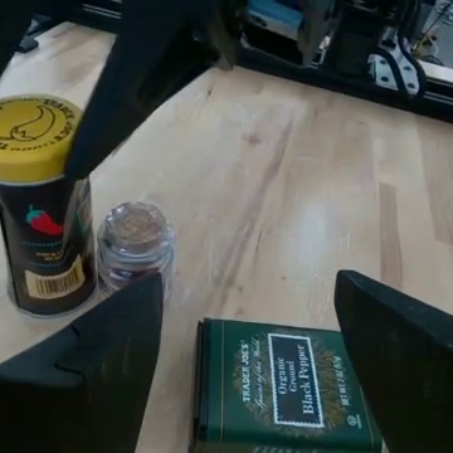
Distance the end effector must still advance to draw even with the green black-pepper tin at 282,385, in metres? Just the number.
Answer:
0.047
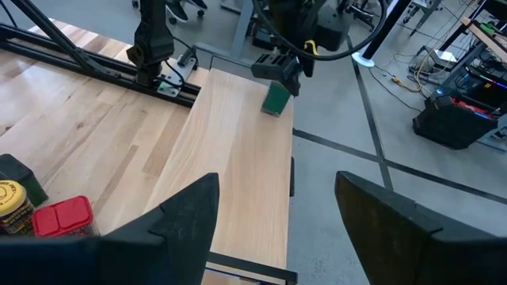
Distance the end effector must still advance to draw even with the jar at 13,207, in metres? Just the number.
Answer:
0.180
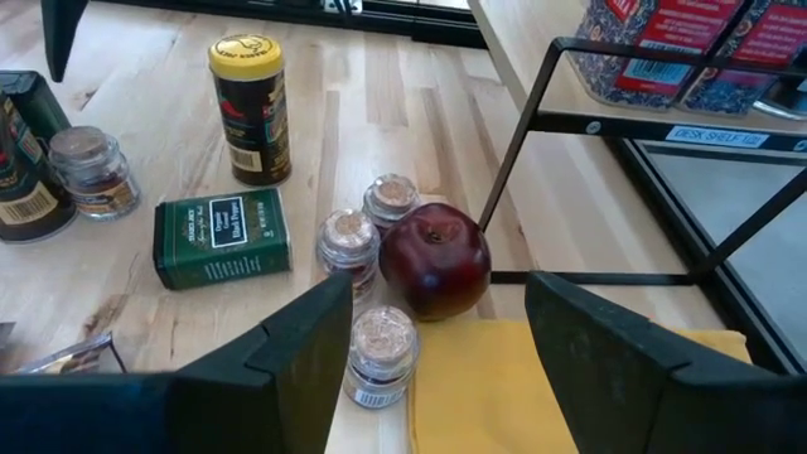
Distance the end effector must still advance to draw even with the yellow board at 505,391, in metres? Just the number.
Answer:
0.100
